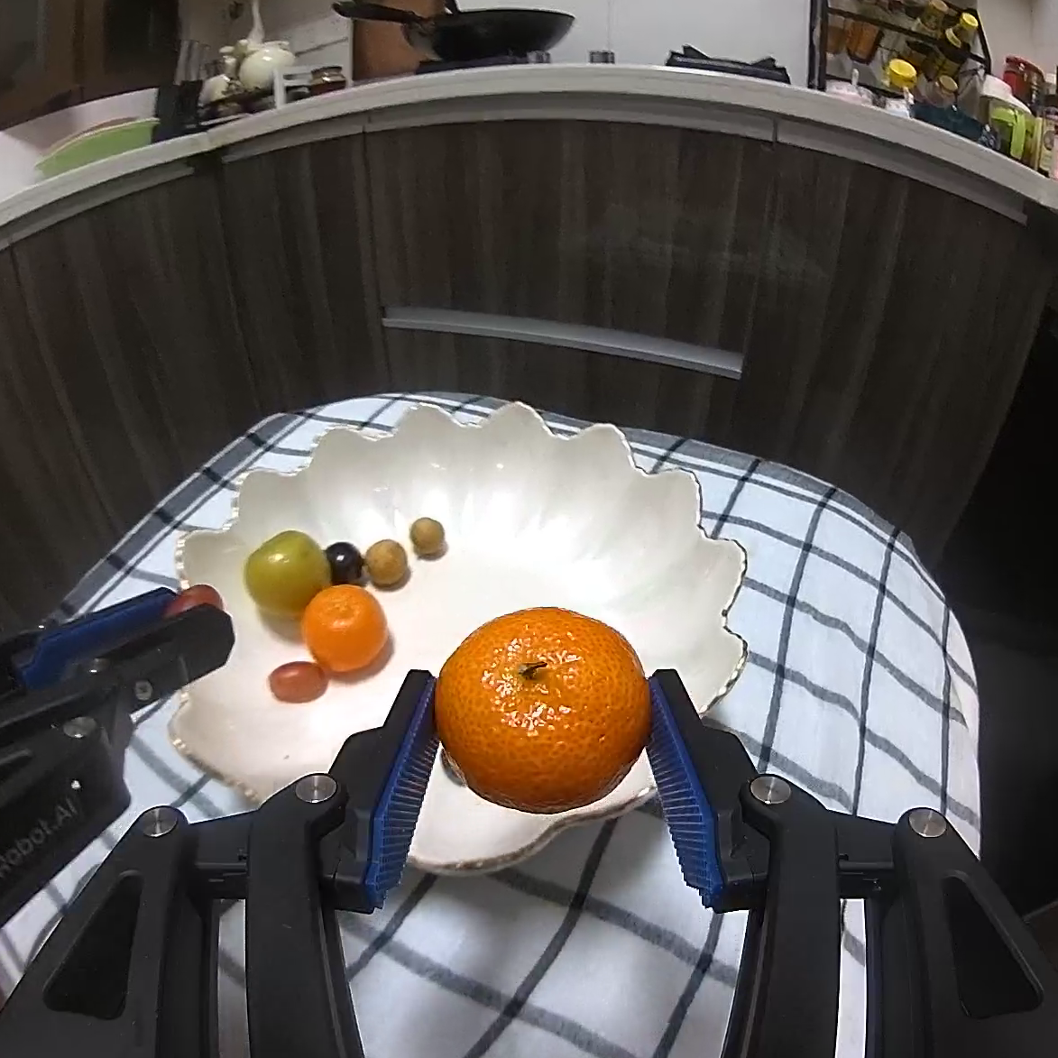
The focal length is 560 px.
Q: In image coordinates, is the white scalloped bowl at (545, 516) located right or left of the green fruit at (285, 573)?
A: right
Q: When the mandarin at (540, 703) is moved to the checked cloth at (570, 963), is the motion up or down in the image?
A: down
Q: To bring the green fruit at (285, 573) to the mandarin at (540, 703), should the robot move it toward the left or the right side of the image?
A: right
